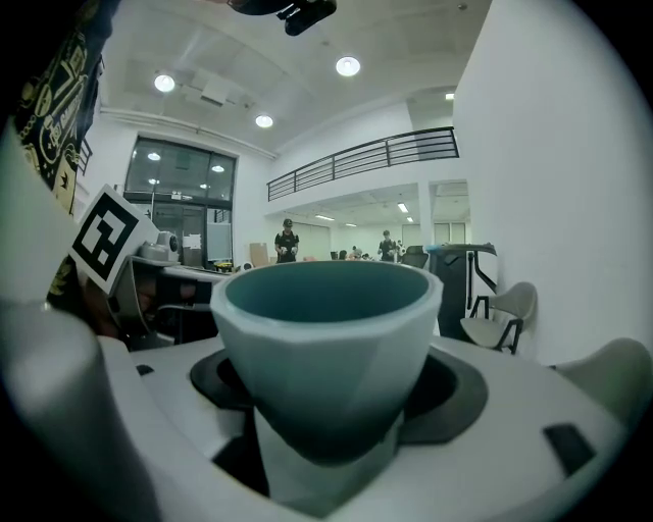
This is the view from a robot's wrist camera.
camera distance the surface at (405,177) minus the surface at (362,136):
-0.63 m.
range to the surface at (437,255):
1.39 m.
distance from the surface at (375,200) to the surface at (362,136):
1.84 m.
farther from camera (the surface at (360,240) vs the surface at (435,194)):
The surface at (360,240).
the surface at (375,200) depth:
4.29 m.
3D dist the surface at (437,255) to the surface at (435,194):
2.85 m.
